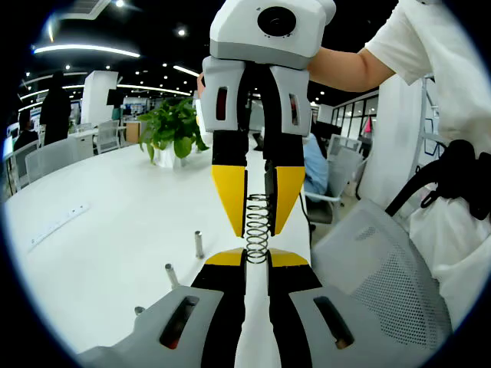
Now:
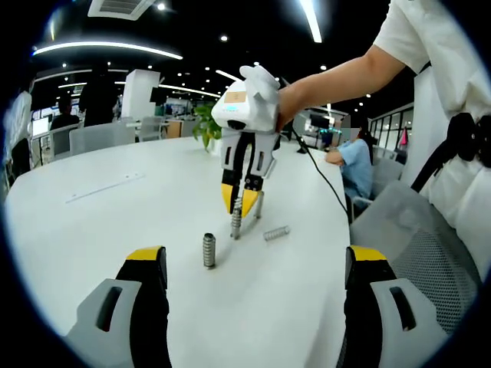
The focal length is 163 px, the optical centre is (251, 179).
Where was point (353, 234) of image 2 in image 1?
[315, 258]
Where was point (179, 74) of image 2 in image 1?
[137, 73]
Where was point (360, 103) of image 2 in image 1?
[322, 92]
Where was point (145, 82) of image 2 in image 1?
[103, 84]
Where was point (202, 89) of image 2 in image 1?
[161, 86]
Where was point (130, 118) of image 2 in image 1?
[88, 124]
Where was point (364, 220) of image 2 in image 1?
[328, 243]
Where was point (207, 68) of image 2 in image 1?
[164, 64]
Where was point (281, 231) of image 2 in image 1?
hidden
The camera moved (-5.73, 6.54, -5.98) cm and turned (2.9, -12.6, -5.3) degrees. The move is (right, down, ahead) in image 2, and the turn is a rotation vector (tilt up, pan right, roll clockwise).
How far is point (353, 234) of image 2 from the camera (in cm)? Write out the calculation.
In image 1: (315, 258)
Lens distortion: too large to triangulate
Depth by eye ~ 30.5 cm
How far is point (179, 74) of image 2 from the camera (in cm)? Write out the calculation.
In image 1: (137, 73)
Lens distortion: too large to triangulate
Depth by eye ~ 474.6 cm
